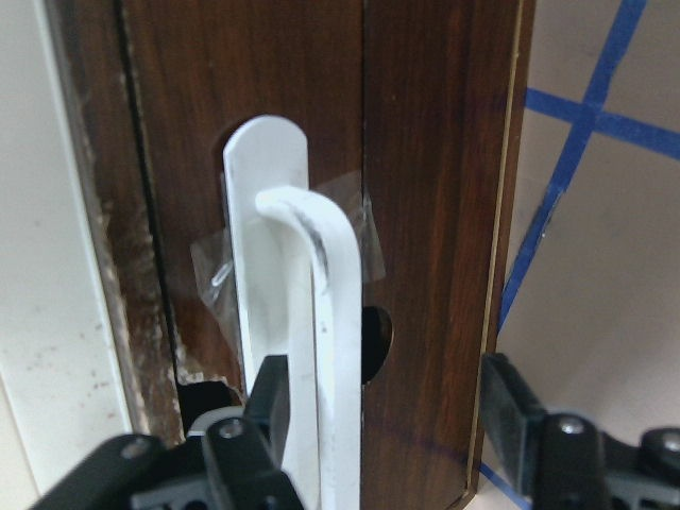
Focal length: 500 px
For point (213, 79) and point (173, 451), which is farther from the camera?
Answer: point (213, 79)
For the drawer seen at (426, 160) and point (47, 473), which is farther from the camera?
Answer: the drawer seen at (426, 160)
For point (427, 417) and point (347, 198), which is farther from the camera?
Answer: point (427, 417)
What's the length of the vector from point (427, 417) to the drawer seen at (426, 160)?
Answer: 14.1 cm
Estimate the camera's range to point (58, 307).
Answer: 12.5 cm
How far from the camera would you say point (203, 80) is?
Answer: 13.0 cm
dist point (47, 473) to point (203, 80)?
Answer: 11.6 cm
